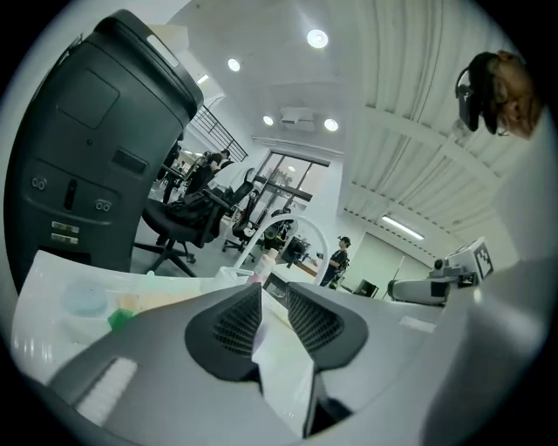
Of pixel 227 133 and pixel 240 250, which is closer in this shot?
pixel 240 250

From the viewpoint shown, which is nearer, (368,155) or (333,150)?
(368,155)

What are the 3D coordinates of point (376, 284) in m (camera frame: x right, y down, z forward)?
(3.344, 2.129, 3.495)

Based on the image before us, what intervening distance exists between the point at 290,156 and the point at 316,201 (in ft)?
9.23

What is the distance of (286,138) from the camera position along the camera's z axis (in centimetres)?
562.6

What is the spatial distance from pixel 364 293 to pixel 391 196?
117.03 inches

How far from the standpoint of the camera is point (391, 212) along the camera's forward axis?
2596mm

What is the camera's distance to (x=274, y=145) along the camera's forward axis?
617.1 cm

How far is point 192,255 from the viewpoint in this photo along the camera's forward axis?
46.36 inches

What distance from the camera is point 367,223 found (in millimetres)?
4036

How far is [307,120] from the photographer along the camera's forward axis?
439.6 centimetres

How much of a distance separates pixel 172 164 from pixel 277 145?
188.36 inches

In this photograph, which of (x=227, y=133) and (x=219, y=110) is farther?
(x=227, y=133)

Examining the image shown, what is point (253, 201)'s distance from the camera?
2.16 m

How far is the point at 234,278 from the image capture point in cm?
33.8

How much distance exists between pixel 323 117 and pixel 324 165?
1.99 meters

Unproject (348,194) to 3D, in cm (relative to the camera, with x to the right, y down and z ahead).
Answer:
(193.3, -69.6, 320.9)

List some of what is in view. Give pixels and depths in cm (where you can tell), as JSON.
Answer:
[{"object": "cup", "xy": [259, 266], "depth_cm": 45.7}, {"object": "clear round lid", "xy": [84, 300]}]
